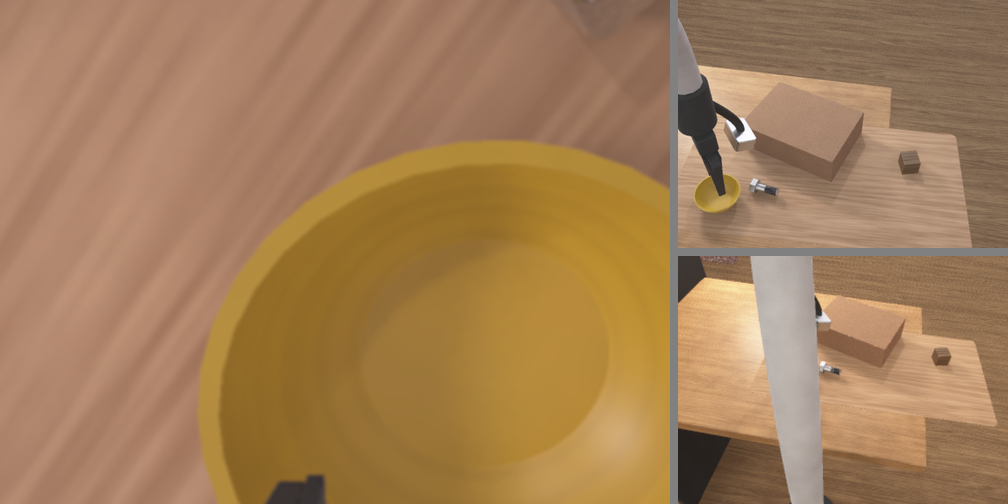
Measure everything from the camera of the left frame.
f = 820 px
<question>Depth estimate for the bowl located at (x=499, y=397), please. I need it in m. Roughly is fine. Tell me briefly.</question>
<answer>The bowl located at (x=499, y=397) lies at roughly 0.14 m from the camera.</answer>
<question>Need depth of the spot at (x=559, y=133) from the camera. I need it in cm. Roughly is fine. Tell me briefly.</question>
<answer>The camera is separated from the spot at (x=559, y=133) by 13 cm.</answer>
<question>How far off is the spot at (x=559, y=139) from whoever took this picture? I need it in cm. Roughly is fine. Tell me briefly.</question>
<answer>The spot at (x=559, y=139) sits 13 cm from the camera.</answer>
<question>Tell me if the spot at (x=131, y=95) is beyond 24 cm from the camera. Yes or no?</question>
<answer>No.</answer>
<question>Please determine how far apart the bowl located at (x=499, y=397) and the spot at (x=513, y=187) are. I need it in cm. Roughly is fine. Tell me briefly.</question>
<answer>The distance from the bowl located at (x=499, y=397) to the spot at (x=513, y=187) is 4 cm.</answer>
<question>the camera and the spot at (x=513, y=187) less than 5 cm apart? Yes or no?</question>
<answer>No.</answer>
